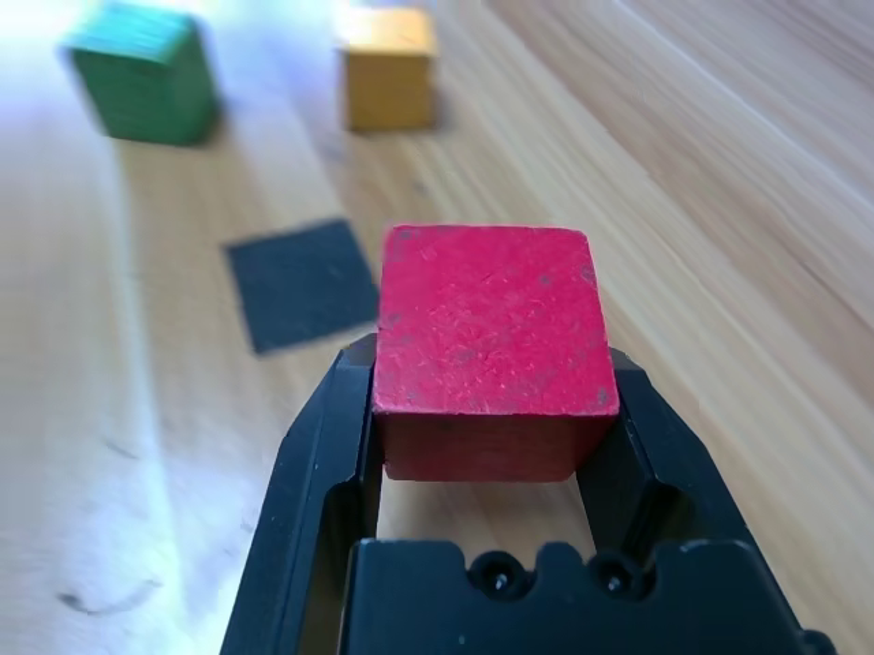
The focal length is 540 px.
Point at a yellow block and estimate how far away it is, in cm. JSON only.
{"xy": [387, 44], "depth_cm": 22.6}
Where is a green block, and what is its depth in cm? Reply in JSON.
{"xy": [138, 55], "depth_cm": 20.5}
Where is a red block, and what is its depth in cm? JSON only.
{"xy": [496, 382], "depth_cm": 9.3}
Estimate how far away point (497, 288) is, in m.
0.10
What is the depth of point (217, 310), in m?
0.19
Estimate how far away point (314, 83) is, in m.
0.27
